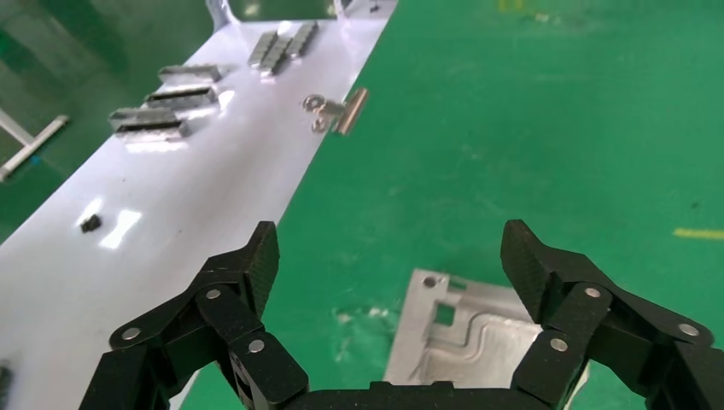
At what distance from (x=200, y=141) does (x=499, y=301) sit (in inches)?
19.57

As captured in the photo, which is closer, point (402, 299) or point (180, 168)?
point (402, 299)

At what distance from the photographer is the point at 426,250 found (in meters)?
0.266

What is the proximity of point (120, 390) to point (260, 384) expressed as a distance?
0.098 feet

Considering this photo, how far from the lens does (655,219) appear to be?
9.68 inches

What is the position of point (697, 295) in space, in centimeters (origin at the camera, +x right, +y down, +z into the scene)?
(19.5, 5.0, 21.5)

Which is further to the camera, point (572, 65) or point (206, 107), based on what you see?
point (206, 107)

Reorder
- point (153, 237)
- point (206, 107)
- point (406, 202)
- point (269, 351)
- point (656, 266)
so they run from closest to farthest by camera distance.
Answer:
point (269, 351) → point (656, 266) → point (406, 202) → point (153, 237) → point (206, 107)

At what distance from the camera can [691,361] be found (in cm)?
8.3

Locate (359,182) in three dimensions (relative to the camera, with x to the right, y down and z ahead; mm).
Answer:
(-3, -23, 316)

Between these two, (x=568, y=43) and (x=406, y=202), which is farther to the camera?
(x=568, y=43)

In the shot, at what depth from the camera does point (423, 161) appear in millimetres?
316

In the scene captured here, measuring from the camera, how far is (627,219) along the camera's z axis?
25.0cm

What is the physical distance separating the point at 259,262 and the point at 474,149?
0.758ft

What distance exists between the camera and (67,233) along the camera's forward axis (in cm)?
51.0

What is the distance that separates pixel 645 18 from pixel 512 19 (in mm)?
127

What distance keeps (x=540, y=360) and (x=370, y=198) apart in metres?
0.229

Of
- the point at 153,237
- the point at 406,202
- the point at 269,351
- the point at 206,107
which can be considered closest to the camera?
the point at 269,351

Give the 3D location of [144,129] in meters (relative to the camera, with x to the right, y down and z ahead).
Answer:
(-0.346, -0.127, 0.585)

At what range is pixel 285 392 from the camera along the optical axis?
0.077 metres

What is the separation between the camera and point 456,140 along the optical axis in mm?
323

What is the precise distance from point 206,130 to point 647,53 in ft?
1.843

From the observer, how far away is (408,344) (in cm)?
22.6
